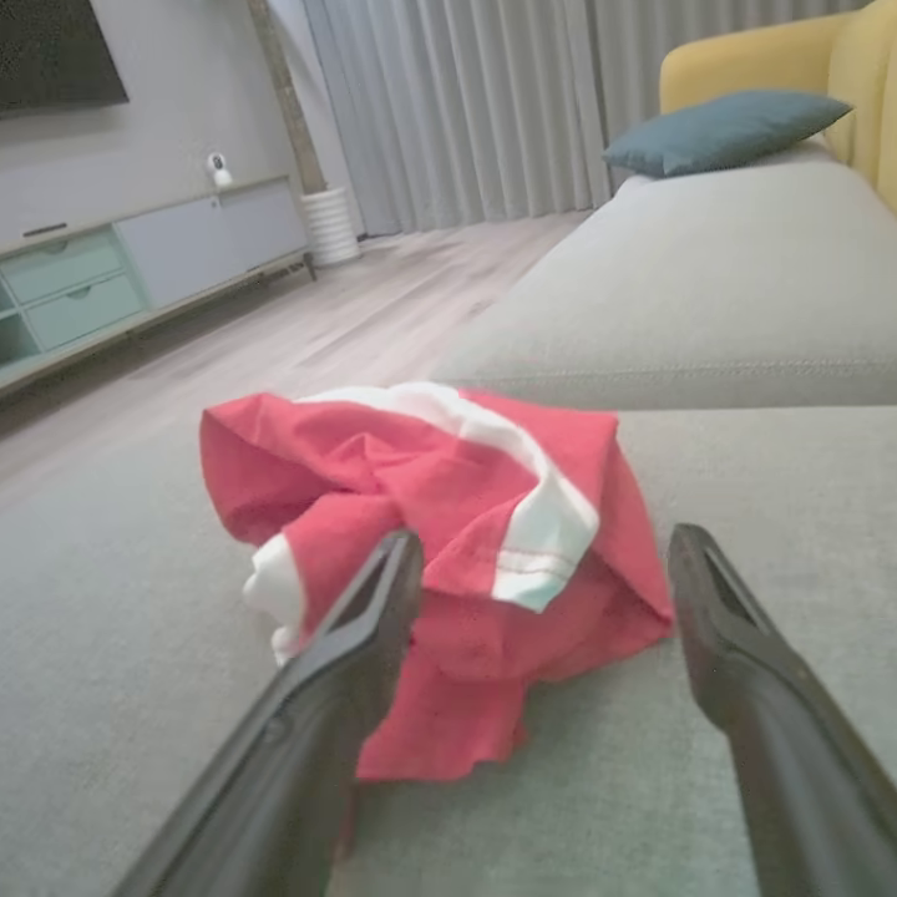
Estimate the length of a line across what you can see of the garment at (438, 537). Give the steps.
Real size: about 13.0 cm
Edge pixels: (389, 388), (510, 751)
Size in the image = sqrt((510 - 389)^2 + (751 - 388)^2) = 383 px
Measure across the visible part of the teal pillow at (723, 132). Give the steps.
Real size: about 52.8 cm
Edge pixels: (619, 166), (833, 98)
Size in the image = sqrt((833 - 619)^2 + (166 - 98)^2) = 225 px
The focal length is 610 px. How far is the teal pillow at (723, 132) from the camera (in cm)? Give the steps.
Depth = focal length * real size / size in the image = 610 * 52.8 / 225 = 143.1 cm
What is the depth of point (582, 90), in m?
3.223
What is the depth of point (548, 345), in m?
0.618
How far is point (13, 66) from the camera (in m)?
1.984
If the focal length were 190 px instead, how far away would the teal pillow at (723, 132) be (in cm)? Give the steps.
Depth = focal length * real size / size in the image = 190 * 52.8 / 225 = 44.6 cm
